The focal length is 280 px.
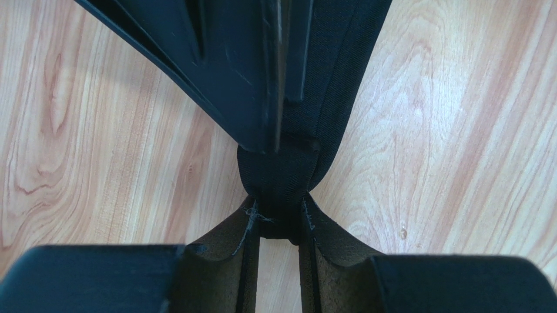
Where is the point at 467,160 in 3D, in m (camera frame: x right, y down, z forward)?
(0.094, 0.001, 0.142)

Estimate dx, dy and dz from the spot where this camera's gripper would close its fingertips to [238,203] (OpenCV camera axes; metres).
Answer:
(-0.024, 0.006, 0.010)

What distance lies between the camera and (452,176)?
0.14 m

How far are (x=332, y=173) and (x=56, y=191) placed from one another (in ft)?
0.56

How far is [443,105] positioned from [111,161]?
7.38 inches

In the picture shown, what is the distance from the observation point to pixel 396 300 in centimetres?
3.0

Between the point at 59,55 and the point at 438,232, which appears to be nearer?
the point at 438,232

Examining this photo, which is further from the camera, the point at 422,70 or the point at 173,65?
the point at 422,70

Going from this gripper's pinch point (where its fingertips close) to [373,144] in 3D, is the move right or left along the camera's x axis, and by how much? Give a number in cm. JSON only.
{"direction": "right", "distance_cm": 4.8}

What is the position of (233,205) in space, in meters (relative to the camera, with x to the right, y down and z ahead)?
(-0.028, 0.026, 0.159)

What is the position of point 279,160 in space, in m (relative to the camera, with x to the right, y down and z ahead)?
(-0.002, 0.001, 0.135)

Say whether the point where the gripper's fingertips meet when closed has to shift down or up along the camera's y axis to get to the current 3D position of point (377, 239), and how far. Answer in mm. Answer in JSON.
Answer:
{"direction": "down", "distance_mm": 24}

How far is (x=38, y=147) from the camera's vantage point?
174 mm

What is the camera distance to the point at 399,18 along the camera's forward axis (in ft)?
0.47

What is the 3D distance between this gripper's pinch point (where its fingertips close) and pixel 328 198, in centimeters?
2.6

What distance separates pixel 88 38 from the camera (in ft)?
0.54

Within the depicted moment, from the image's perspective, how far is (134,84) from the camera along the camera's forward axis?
0.535ft

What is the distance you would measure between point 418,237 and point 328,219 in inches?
2.85

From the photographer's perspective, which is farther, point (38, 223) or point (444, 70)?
point (38, 223)

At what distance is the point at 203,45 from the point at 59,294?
0.211 feet

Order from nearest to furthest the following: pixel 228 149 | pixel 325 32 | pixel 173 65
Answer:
pixel 173 65
pixel 325 32
pixel 228 149

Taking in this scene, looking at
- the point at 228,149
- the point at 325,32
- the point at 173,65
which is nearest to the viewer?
the point at 173,65

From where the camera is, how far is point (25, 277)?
0.104 ft

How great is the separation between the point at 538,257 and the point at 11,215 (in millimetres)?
304

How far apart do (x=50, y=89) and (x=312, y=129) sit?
161 millimetres

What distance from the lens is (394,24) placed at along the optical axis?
142 millimetres

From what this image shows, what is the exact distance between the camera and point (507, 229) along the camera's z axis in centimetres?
14.1
